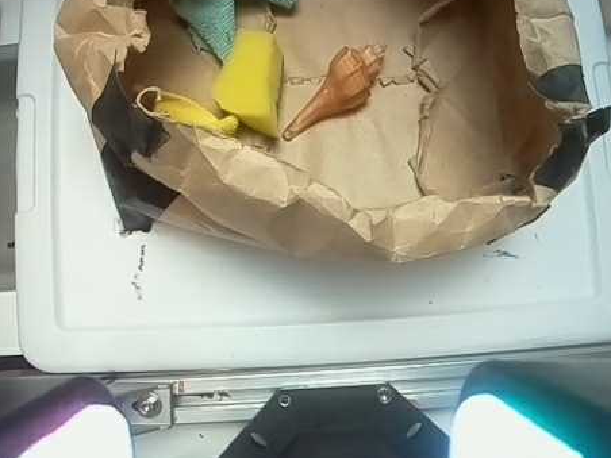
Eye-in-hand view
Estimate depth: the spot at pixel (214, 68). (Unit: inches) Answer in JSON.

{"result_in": 12}

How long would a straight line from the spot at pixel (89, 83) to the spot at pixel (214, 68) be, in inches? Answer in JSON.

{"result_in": 5}

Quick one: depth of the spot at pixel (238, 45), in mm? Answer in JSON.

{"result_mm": 283}

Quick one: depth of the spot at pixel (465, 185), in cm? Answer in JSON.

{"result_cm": 31}

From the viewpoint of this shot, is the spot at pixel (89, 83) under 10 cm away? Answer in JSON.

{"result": false}

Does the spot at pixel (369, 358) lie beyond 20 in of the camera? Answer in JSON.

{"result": false}

